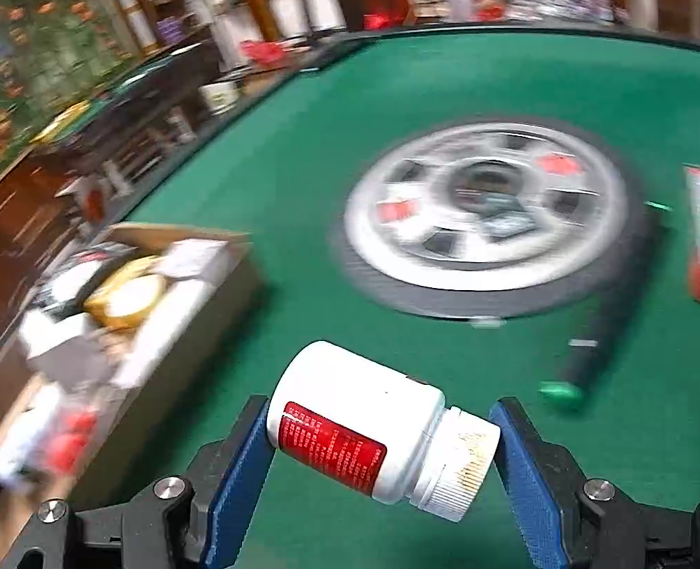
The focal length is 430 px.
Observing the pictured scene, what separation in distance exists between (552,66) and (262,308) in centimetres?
39.2

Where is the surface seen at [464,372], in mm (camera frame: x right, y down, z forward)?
(52, 40, 188)

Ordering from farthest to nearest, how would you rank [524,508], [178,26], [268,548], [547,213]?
[178,26], [547,213], [268,548], [524,508]

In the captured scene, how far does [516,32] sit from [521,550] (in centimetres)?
61.1

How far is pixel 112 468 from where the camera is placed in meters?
0.199

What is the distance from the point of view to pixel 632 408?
0.479 ft

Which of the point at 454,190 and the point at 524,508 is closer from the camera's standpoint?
the point at 524,508

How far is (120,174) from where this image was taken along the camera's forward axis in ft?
5.864

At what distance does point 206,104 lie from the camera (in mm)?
2863

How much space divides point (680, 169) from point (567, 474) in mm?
268

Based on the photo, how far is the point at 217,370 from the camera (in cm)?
24.1

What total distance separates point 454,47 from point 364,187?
0.335 meters

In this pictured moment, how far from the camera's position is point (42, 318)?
0.278m

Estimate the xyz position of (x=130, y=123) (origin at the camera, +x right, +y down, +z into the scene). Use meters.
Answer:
(-0.924, -0.671, 1.531)

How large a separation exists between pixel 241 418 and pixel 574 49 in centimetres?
53.4

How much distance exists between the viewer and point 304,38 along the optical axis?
8.181 ft

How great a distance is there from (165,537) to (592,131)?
35.7 centimetres

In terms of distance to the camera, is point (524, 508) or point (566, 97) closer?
point (524, 508)

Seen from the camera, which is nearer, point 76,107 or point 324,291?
point 324,291

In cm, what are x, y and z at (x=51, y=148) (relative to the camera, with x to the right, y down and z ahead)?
(-131.6, -59.7, 147.6)

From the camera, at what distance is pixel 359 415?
0.322ft

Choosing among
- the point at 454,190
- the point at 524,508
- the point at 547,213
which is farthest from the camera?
the point at 454,190

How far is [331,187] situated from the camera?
33.6 centimetres
